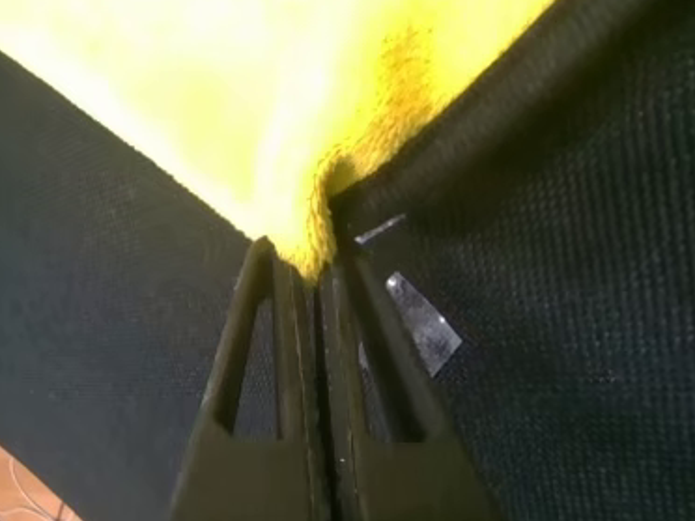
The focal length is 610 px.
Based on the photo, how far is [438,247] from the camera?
131 mm

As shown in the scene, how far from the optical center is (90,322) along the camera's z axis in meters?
0.197

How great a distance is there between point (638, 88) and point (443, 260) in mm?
46

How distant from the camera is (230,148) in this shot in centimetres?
13.8

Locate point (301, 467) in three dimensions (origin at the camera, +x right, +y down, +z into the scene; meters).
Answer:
(-0.006, 0.027, 0.078)

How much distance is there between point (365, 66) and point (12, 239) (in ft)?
0.504

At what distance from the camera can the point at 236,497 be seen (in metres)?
0.074

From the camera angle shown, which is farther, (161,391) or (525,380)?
(161,391)

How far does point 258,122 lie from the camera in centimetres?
13.2

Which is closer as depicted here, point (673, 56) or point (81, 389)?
point (673, 56)

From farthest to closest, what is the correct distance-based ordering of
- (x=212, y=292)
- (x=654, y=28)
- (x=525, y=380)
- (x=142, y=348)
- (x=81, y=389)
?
(x=81, y=389), (x=142, y=348), (x=212, y=292), (x=525, y=380), (x=654, y=28)

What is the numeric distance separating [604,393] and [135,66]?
12.6 centimetres

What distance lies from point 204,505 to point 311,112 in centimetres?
7.8

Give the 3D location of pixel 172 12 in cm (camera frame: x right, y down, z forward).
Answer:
(-3.9, -5.6, 13.4)

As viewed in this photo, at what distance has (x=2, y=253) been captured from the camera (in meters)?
0.208

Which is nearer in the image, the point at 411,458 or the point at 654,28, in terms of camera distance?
the point at 411,458

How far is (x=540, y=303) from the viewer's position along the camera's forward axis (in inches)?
4.95

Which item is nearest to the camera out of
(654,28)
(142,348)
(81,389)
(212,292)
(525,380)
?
(654,28)

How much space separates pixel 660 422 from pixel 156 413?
145mm

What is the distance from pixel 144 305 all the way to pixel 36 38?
8.2 centimetres

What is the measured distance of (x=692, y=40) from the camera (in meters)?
0.102

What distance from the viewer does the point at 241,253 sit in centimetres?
15.6

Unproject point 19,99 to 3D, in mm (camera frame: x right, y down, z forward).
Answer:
(-102, -50, 176)
